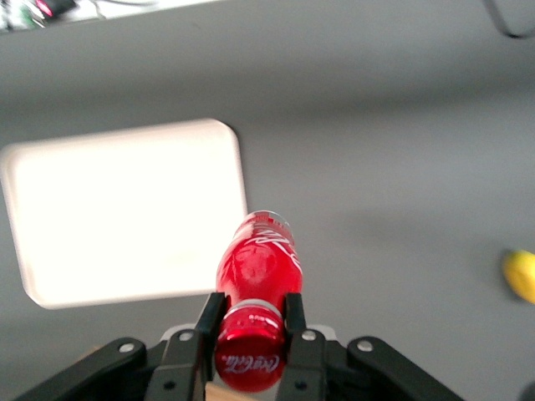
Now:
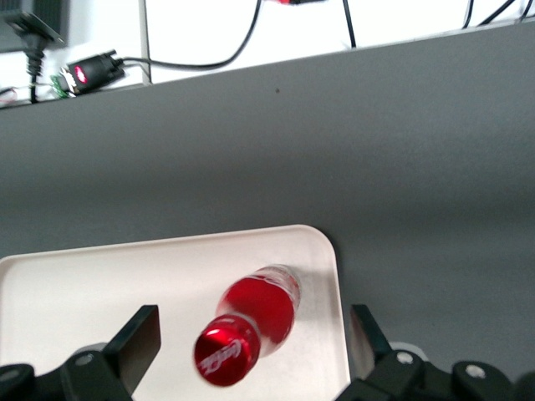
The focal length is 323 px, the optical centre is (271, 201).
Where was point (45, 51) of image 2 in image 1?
out of view
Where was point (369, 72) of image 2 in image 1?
[261, 12]
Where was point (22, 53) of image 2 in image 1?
out of view
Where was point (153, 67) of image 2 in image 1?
[100, 1]
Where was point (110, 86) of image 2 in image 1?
[71, 18]
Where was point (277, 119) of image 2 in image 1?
[197, 47]
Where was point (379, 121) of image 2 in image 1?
[267, 49]
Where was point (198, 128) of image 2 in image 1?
[142, 54]
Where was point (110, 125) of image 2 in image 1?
[76, 52]
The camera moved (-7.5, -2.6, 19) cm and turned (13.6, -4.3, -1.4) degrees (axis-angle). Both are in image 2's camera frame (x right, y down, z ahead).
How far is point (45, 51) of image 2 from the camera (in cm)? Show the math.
In image 1: out of view, so can't triangulate
Depth by eye ~ 45.4 cm
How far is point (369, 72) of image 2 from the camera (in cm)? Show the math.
In image 1: (261, 12)
Lens distortion: small
Corrected for the turn = (261, 12) rotated by (-13.6, 4.3, 1.4) degrees = (288, 104)
Parallax in x = 288 - 369 = -81 px
Pixels from centre = 288 - 271 = 17 px
Depth = (focal length * move right - pixels from centre * move ahead) / parallax = (323 * (-7.5) - 17 * 19) / (-81) = (-2422.5 - 323) / (-81) = -2745.5 / (-81) = 33.9 cm
